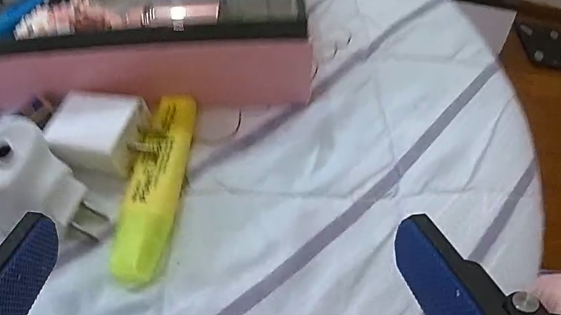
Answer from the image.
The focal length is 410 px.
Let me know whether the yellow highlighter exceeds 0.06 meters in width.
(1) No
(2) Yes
1
